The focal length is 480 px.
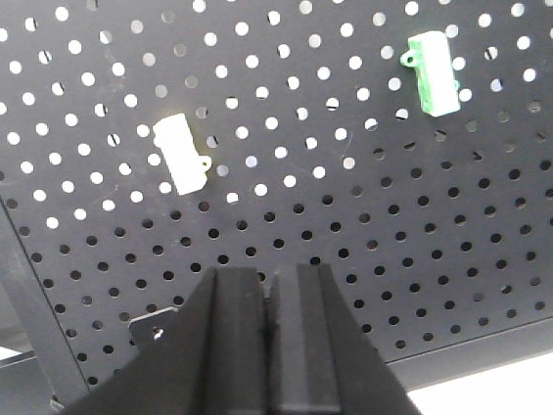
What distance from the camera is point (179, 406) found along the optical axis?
65 millimetres

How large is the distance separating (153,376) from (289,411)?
20 mm

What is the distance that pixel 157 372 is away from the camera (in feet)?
0.243

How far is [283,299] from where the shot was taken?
97 mm

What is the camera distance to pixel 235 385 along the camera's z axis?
0.259 feet

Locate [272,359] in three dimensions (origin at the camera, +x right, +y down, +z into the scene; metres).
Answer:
(-0.001, 0.026, 0.085)

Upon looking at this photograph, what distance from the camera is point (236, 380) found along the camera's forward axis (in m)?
0.080

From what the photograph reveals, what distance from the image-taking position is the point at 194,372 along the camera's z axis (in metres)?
0.073

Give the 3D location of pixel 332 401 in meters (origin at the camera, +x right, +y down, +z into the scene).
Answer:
(0.008, 0.028, 0.072)

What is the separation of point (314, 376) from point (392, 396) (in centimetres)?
1.2

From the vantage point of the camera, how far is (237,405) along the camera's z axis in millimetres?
75

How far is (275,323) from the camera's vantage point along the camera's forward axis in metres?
0.093

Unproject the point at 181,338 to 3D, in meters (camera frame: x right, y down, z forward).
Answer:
(-0.016, 0.022, 0.085)

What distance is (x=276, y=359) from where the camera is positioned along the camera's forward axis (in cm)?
8.3
